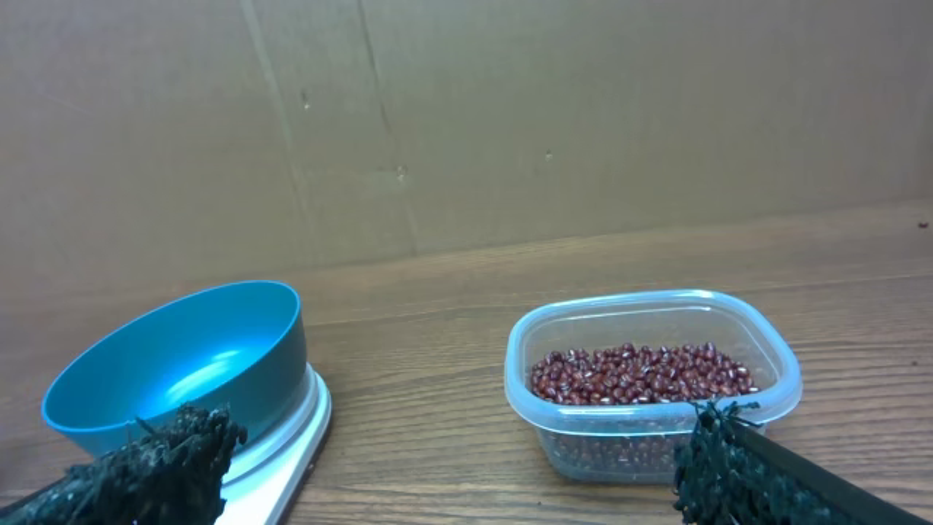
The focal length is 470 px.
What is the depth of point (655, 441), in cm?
24.9
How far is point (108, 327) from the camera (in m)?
0.633
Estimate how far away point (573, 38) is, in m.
0.528
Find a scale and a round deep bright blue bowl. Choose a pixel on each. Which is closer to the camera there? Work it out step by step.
Scale: pixel (270, 467), depth ≈ 31.8 cm
Round deep bright blue bowl: pixel (209, 352), depth ≈ 40.9 cm
Compare the depths: 31.8 < 40.9
Closer: scale
